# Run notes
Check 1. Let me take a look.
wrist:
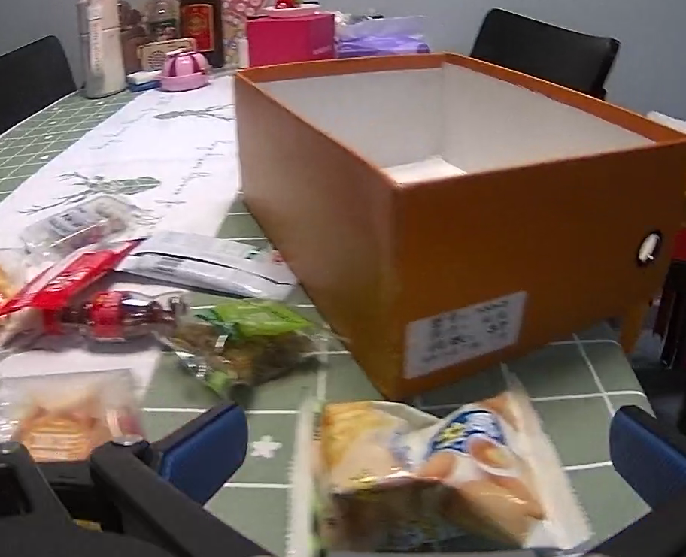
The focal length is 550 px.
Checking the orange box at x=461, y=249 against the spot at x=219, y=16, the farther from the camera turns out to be the spot at x=219, y=16.
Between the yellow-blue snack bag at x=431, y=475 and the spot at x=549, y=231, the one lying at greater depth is the spot at x=549, y=231.
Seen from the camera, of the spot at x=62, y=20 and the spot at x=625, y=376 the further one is the spot at x=62, y=20.
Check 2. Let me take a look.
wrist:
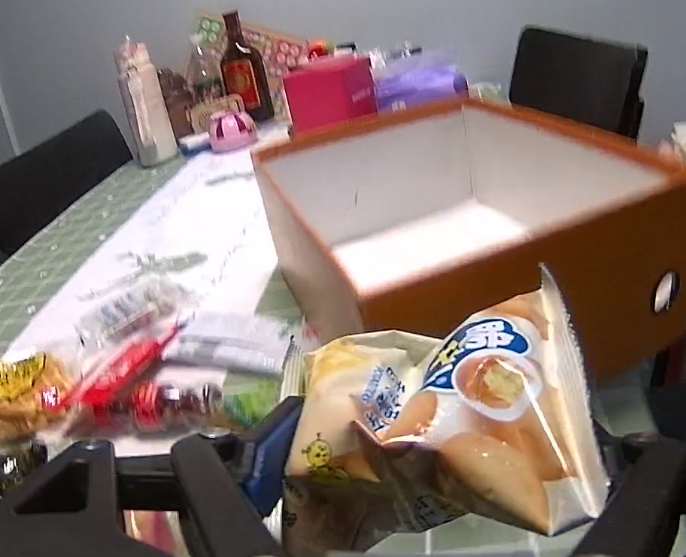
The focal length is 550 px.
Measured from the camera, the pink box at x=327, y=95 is 89 centimeters away.
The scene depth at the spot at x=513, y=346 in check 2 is 13 centimeters.
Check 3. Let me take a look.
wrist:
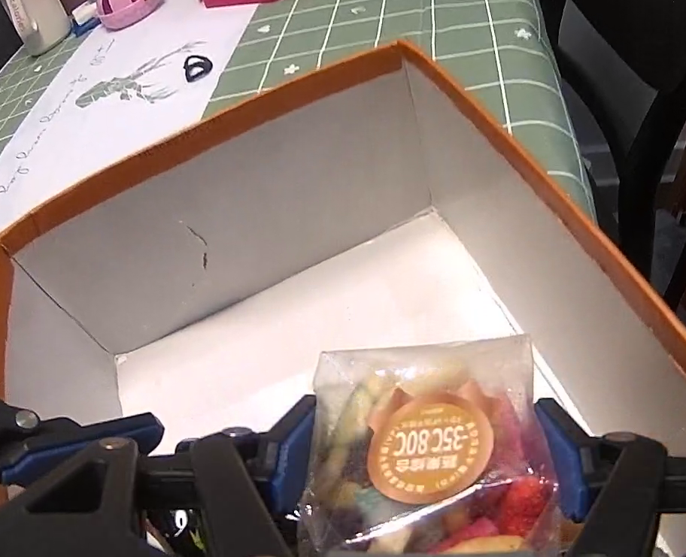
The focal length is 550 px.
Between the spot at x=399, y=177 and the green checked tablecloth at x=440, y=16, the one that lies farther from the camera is the green checked tablecloth at x=440, y=16.
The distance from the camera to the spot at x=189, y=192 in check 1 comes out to 53 centimeters.
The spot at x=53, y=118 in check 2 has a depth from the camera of 132 centimeters.
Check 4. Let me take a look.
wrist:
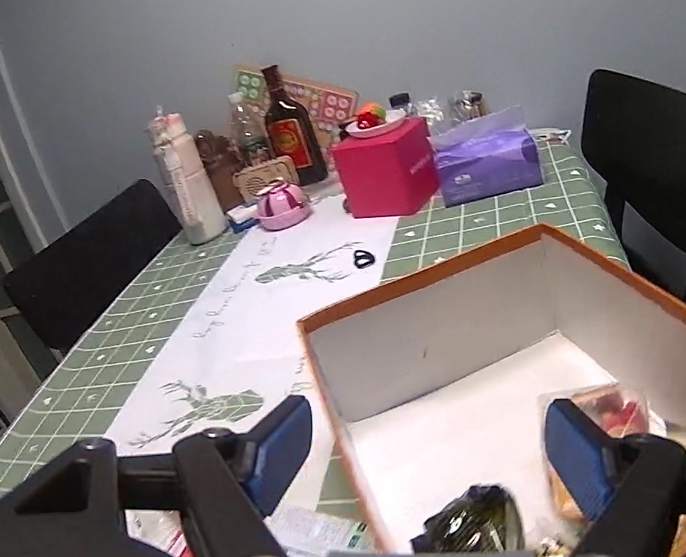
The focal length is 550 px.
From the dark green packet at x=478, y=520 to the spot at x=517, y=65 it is 90 centimeters.
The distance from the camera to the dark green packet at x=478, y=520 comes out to 31 centimeters.
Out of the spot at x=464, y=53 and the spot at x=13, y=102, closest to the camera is the spot at x=464, y=53.
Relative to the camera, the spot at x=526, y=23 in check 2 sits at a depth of 106 centimeters.
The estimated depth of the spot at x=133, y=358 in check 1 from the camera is 32 centimeters.
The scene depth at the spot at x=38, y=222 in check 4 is 144 centimeters.
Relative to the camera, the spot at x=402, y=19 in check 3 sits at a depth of 48 centimeters.
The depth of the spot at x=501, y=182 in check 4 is 79 centimeters.
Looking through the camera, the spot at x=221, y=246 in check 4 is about 100 centimeters away.
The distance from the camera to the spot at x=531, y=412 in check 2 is 11 centimeters.
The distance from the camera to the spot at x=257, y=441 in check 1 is 27 centimeters.
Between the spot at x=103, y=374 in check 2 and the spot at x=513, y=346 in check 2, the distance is 36 centimeters.
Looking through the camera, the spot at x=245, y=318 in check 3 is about 31 centimeters away.
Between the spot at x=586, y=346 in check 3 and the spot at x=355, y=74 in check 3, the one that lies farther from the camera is the spot at x=355, y=74 in check 3.
